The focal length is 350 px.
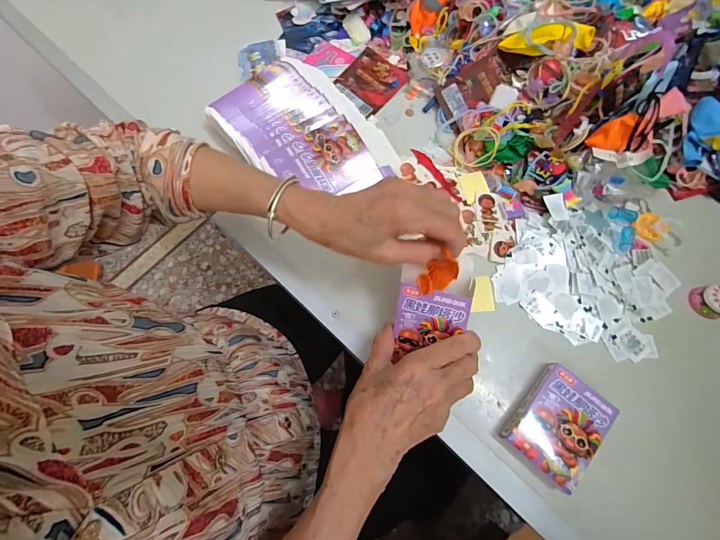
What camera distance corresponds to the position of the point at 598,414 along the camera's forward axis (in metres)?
0.330

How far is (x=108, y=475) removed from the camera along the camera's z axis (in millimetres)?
194

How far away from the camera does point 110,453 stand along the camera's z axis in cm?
20.8

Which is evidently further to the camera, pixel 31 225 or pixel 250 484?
pixel 250 484

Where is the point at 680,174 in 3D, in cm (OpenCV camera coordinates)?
(38.3, -11.5, 42.0)

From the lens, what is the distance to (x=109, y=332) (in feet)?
0.784

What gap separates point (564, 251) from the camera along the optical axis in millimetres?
389

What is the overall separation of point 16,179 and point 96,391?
0.459 ft

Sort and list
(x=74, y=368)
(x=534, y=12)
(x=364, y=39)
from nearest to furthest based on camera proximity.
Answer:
(x=74, y=368), (x=534, y=12), (x=364, y=39)

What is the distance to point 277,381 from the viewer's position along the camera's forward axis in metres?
0.407

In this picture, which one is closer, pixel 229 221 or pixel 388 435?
pixel 388 435

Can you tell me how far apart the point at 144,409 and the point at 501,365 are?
320 millimetres

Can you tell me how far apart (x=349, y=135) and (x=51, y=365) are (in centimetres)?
36.1

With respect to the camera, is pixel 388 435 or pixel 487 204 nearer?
pixel 388 435

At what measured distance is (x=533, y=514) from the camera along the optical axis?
326mm

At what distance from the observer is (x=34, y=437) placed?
0.177m

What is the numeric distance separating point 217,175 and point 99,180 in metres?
0.084

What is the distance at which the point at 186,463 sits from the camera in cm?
24.9

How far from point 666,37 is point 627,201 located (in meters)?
0.167

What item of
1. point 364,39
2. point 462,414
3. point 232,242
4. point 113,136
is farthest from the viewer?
point 232,242

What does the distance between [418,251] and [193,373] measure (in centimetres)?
21.0

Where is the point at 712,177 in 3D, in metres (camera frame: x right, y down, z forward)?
(0.414, -0.109, 0.412)

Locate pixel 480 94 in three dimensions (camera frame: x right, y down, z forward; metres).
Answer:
(0.154, -0.224, 0.443)
